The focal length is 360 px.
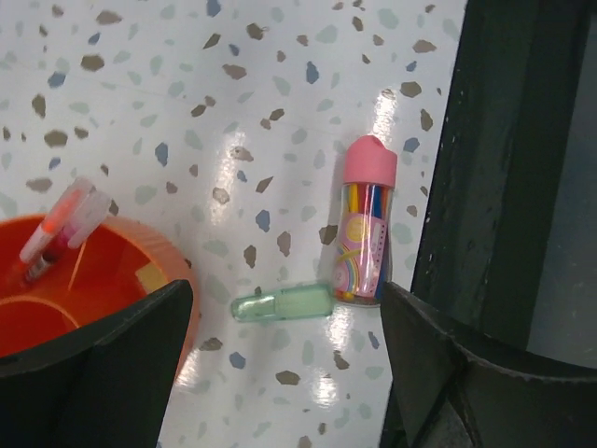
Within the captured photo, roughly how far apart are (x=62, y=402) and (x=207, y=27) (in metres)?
0.321

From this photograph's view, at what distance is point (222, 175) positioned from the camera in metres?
0.310

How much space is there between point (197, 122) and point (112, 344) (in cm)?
25.7

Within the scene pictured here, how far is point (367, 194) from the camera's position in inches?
10.96

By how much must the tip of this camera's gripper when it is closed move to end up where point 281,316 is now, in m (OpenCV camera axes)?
(-0.011, 0.050, 0.154)

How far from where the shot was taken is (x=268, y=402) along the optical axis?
0.310 metres

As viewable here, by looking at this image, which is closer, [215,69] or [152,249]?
[152,249]

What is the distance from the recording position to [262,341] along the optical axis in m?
0.310

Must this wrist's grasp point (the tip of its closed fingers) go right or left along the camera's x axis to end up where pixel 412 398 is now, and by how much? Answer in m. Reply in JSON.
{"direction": "right", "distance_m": 0.039}

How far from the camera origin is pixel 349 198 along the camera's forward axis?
0.286m

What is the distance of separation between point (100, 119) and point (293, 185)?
0.172m

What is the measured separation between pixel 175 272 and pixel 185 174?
102mm

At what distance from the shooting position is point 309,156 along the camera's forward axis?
12.40 inches

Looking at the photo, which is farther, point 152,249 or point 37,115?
point 37,115

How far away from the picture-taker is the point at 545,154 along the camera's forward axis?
322 mm

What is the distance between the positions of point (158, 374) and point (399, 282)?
0.243m

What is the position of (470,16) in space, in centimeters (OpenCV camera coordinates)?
(15.0, -19.0, 32.4)

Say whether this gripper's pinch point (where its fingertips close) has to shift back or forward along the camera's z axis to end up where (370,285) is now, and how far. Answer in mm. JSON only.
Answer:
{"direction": "forward", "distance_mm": 121}

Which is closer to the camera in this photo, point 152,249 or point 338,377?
point 152,249

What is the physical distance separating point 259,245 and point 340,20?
211 millimetres

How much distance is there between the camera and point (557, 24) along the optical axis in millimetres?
325

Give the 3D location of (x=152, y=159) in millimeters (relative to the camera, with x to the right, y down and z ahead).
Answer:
(-129, -57, 307)

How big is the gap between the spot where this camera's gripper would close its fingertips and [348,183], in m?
0.156

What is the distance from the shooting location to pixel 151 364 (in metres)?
0.107

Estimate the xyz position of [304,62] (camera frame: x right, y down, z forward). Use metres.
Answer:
(0.000, -0.144, 0.316)
